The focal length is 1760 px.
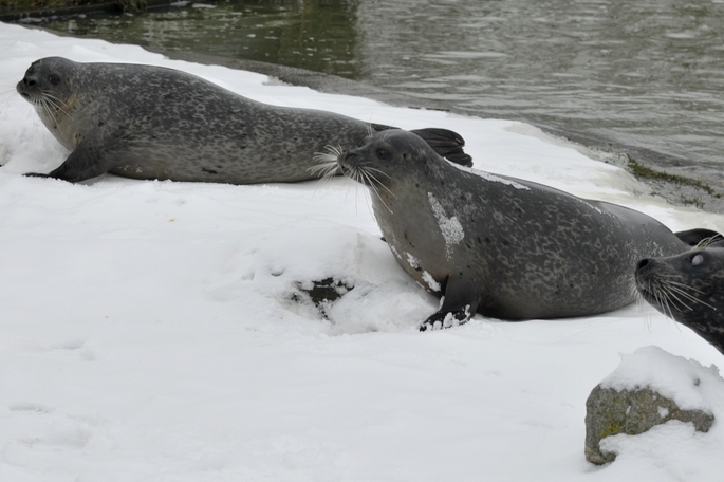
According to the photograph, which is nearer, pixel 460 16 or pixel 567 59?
pixel 567 59

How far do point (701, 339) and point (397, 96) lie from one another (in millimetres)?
12393

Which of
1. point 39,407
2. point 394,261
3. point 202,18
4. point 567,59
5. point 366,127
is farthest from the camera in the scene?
point 202,18

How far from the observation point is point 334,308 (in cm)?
829

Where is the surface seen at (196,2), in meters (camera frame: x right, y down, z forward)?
(-3.43, -4.92, 36.43)

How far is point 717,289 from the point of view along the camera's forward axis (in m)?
6.14

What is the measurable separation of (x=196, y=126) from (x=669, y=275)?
613cm

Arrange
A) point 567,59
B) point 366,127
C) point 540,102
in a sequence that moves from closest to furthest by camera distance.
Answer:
point 366,127 < point 540,102 < point 567,59

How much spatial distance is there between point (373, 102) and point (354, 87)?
2.18m

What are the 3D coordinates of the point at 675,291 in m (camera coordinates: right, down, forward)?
(1.11, 0.18, 6.19)

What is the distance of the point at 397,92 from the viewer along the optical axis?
21423mm

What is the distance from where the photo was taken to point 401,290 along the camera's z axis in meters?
8.77

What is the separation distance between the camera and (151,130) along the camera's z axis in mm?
11746

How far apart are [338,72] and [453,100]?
3349 millimetres

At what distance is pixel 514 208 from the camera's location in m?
9.09

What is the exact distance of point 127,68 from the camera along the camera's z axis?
40.7ft

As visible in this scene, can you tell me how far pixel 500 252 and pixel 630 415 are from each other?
3982 mm

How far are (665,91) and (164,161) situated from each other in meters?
11.7

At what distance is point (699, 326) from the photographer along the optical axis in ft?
20.4

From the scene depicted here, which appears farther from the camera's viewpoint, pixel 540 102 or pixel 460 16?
pixel 460 16

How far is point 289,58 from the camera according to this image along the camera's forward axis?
25529 mm

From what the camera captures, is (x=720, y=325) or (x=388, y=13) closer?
(x=720, y=325)

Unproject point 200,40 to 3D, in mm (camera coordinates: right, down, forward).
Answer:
(-2535, -3140, 27647)
